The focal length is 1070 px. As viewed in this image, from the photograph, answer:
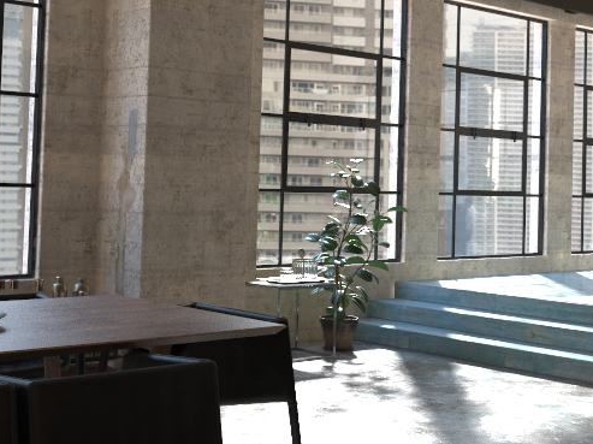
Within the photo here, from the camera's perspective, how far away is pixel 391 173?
9842 mm

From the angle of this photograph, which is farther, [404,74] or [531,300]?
[404,74]

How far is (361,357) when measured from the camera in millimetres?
8318

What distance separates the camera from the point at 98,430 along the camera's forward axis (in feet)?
11.0

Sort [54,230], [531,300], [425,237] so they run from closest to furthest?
[54,230] → [531,300] → [425,237]

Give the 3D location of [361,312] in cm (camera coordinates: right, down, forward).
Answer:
(58, 80, 956)

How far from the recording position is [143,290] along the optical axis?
7319 mm

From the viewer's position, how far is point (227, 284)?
25.6ft

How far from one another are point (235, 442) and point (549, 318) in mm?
3804

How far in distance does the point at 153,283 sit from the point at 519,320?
295 cm

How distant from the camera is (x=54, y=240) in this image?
7489mm

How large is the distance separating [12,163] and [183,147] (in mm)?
1162

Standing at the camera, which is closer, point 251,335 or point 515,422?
point 251,335

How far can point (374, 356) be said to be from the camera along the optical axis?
8398 millimetres

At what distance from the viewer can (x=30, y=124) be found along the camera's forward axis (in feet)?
24.2

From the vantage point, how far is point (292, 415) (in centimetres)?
491

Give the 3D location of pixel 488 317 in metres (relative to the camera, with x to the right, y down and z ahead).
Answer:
(1.54, 0.76, 8.61)

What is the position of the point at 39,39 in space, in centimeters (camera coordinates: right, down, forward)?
(-179, -127, 739)

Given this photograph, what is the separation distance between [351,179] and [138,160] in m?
1.99

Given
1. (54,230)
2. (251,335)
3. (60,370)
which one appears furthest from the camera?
(54,230)

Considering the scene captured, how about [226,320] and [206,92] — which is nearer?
[226,320]

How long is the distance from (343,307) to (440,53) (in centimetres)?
290

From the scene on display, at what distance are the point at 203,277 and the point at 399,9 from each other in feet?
11.8
